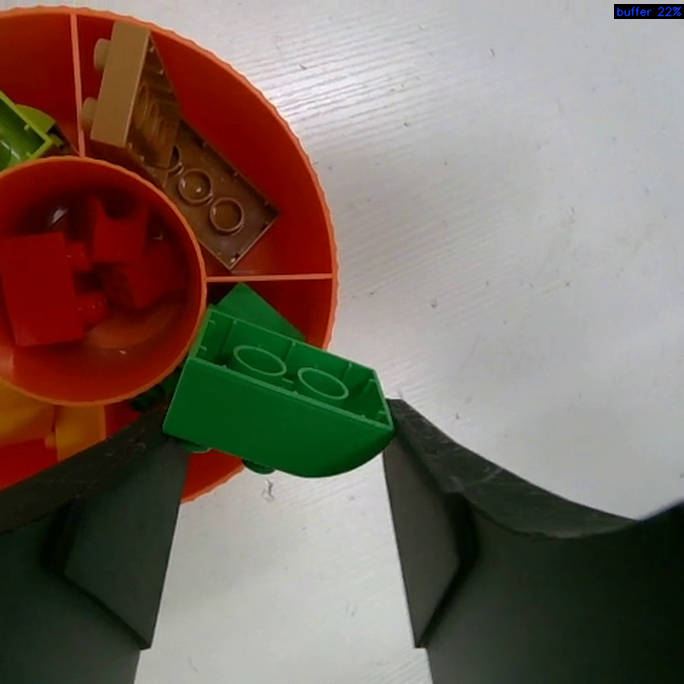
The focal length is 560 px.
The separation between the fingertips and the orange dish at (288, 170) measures 3.2 in.
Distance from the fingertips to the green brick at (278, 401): 1.3 in.
